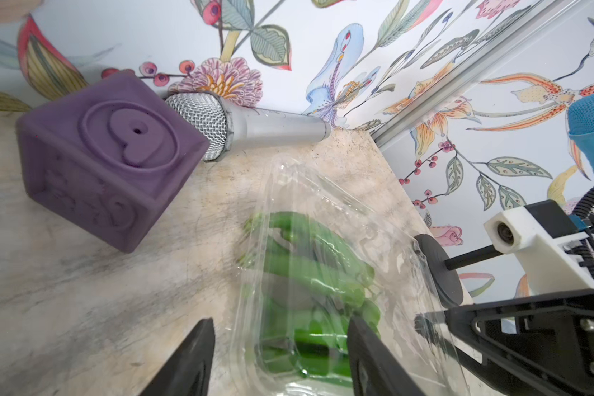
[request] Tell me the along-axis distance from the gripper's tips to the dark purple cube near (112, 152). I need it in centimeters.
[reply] Roughly 3.8 cm.
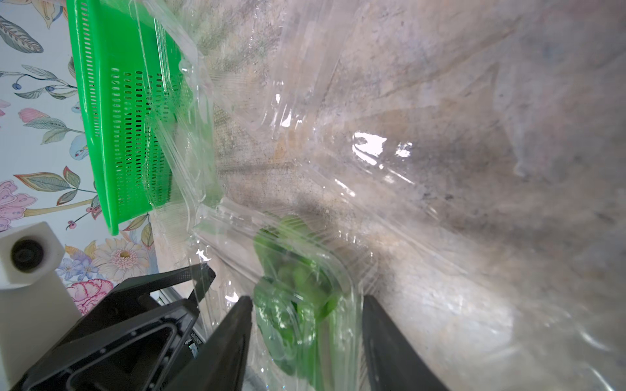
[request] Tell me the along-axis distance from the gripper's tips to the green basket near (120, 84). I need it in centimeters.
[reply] Roughly 23.4 cm.
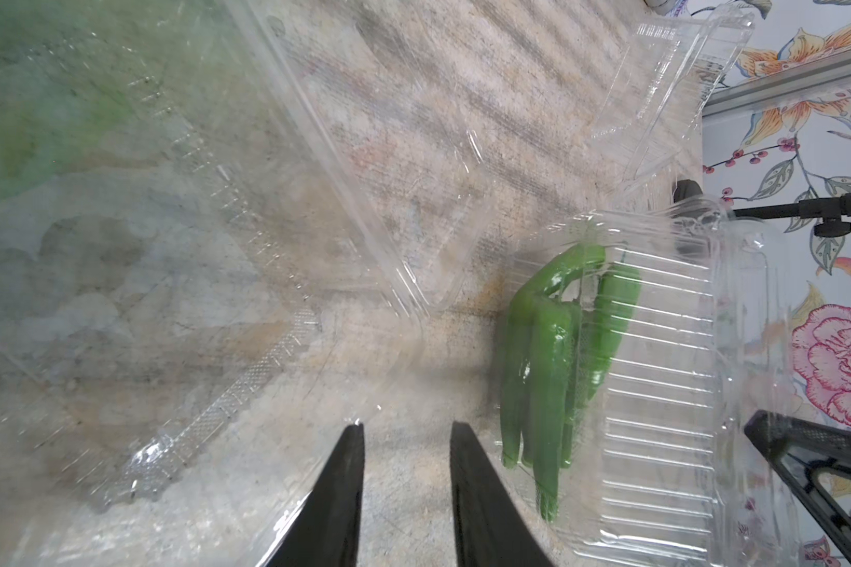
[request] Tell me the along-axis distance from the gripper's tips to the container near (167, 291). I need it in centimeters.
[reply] Roughly 5.1 cm.
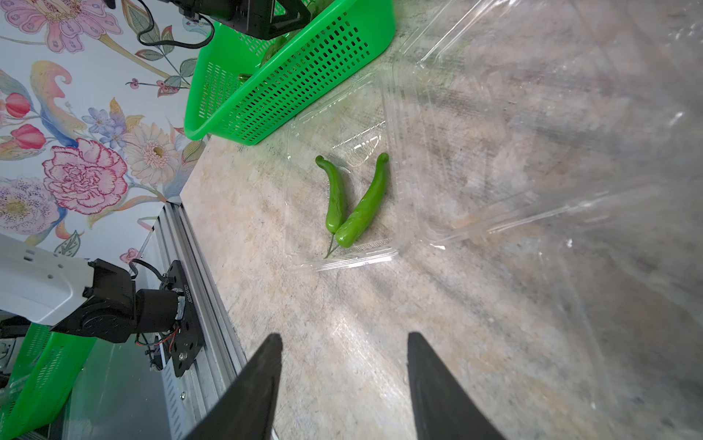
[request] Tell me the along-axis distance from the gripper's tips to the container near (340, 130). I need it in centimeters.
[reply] Roughly 27.4 cm.
